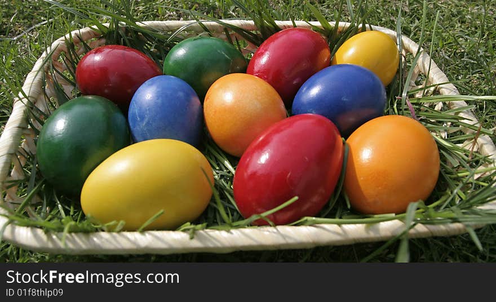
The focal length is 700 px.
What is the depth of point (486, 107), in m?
0.42
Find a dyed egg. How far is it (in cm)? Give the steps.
Position in the image: (150, 185)
Endpoints: (81, 196), (212, 175)
Apparent size = √((212 − 81)² + (196 − 175)²) = 133 px
Actual size ≈ 6.0 cm
Distance from the camera = focal length × actual size ÷ apparent size = 700 × 6.0 ÷ 133 = 31.6 cm
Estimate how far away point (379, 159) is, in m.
0.32
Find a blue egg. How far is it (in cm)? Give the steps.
Position in the image: (342, 97)
Endpoints: (295, 97), (385, 97)
Apparent size = 385 − 295 = 90 px
Actual size ≈ 4.5 cm
Distance from the camera = focal length × actual size ÷ apparent size = 700 × 4.5 ÷ 90 = 35.0 cm
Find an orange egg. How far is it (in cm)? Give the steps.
Position in the image: (390, 165)
Endpoints: (359, 211), (419, 122)
Apparent size = √((419 − 359)² + (211 − 122)²) = 107 px
Actual size ≈ 4.9 cm
Distance from the camera = focal length × actual size ÷ apparent size = 700 × 4.9 ÷ 107 = 32.1 cm
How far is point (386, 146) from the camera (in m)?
0.32
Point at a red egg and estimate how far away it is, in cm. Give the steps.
Position in the image: (289, 169)
Endpoints: (241, 213), (335, 126)
Apparent size = √((335 − 241)² + (213 − 126)²) = 128 px
Actual size ≈ 5.7 cm
Distance from the camera = focal length × actual size ÷ apparent size = 700 × 5.7 ÷ 128 = 31.2 cm
